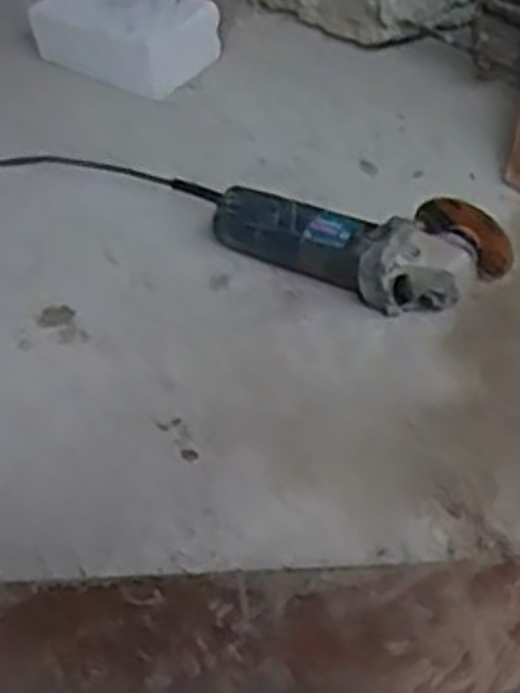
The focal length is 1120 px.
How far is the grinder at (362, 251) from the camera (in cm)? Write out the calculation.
Opposite edges: (213, 236), (512, 253)
Real size ≈ 27.5 cm
Size in the image = √((512 − 213)² + (253 − 236)²) = 299 px
Depth = focal length × real size ÷ size in the image = 1120 × 27.5 ÷ 299 = 103.0 cm
